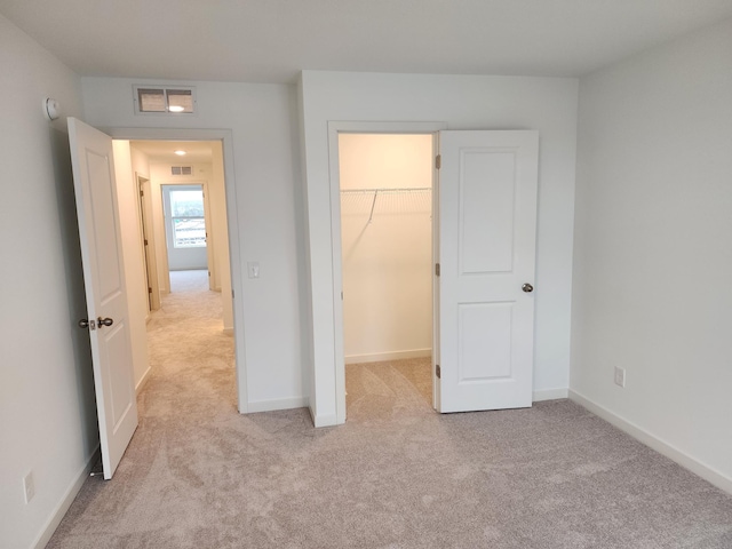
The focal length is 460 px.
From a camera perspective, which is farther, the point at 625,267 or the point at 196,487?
the point at 625,267

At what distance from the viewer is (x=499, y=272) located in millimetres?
3223

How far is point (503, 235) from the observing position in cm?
319

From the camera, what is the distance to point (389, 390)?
377 centimetres

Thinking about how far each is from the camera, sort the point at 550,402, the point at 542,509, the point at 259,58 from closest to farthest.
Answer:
the point at 542,509, the point at 259,58, the point at 550,402

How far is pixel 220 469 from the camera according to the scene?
2.65 metres

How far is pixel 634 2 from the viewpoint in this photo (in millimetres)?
2039

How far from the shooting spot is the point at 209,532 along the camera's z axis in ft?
6.99

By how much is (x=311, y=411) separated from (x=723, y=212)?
8.94ft

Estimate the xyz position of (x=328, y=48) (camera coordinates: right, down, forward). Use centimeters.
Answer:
(-20, -122, 250)

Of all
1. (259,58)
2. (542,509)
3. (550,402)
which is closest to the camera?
(542,509)

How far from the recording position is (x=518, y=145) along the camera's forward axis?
10.2 feet

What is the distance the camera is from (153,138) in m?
3.08

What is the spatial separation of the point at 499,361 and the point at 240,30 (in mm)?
2628

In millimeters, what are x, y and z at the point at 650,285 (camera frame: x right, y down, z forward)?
(1703, 65, 2762)

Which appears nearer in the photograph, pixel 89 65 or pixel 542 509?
pixel 542 509

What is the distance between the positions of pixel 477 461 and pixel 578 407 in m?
1.16

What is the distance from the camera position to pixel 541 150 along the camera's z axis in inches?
129

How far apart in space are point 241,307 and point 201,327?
3.04 m

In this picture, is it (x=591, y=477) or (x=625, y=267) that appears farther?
(x=625, y=267)

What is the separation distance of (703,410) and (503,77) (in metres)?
2.35

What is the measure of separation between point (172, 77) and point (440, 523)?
3.01 m

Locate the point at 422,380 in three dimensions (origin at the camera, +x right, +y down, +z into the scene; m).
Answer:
(0.49, 0.92, 3.99)
